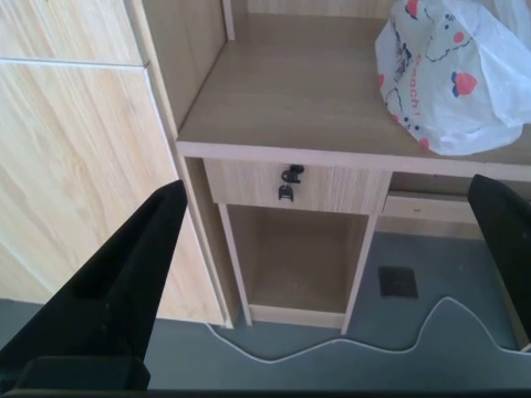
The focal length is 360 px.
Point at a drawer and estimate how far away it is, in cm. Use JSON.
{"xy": [337, 189], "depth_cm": 57.4}
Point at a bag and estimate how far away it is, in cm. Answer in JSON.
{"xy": [470, 84], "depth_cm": 40.9}
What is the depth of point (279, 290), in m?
0.967
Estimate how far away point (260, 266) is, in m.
1.005
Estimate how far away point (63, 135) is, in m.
0.528
